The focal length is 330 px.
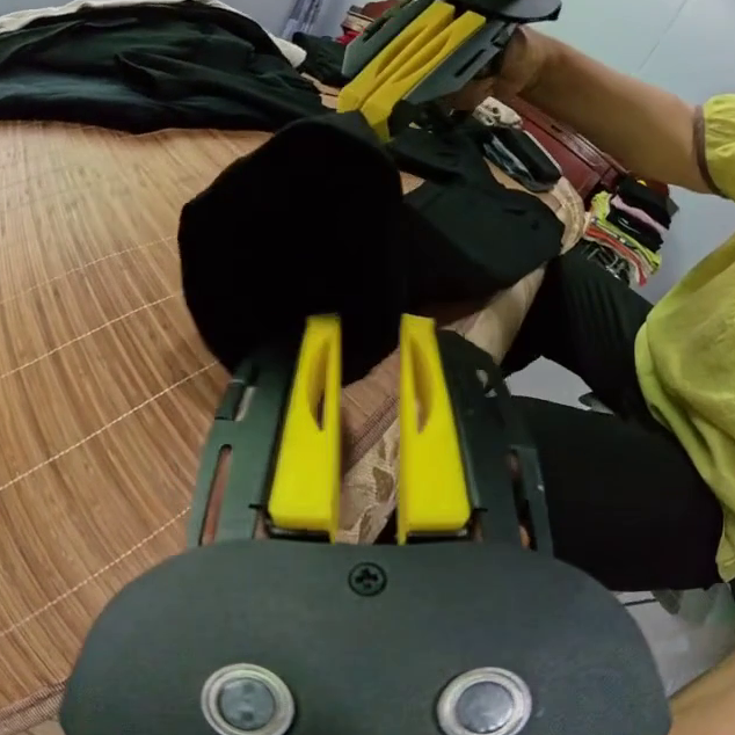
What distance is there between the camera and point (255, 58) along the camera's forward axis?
643 mm

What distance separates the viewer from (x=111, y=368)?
0.738 feet

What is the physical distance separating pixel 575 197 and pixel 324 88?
164.6 centimetres

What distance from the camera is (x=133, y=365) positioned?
0.24 m

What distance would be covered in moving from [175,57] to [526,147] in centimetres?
163.7

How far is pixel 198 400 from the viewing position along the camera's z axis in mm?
249

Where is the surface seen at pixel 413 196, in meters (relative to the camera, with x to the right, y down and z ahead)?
(0.105, -0.380, 0.664)

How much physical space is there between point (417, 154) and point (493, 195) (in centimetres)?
30.5

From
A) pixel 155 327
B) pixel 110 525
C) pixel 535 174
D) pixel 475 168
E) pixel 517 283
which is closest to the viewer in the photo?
pixel 110 525

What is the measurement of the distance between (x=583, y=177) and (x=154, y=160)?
2344 millimetres

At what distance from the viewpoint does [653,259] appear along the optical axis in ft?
4.59

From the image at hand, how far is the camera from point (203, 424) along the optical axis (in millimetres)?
240

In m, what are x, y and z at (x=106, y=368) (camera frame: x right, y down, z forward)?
(-0.217, 0.007, 0.222)

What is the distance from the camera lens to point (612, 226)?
142.7cm

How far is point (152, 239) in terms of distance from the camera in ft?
1.02

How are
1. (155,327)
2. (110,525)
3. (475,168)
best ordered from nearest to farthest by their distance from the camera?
(110,525), (155,327), (475,168)

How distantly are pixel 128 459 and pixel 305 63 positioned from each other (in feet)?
5.10

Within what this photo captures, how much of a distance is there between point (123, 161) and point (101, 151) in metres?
0.06

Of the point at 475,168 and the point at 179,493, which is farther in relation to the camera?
the point at 475,168

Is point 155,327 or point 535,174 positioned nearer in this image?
point 155,327

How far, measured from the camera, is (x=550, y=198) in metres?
1.48

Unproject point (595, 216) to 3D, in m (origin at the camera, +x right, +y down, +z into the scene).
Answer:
(1.338, -0.837, 1.494)

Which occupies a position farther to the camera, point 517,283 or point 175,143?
point 517,283
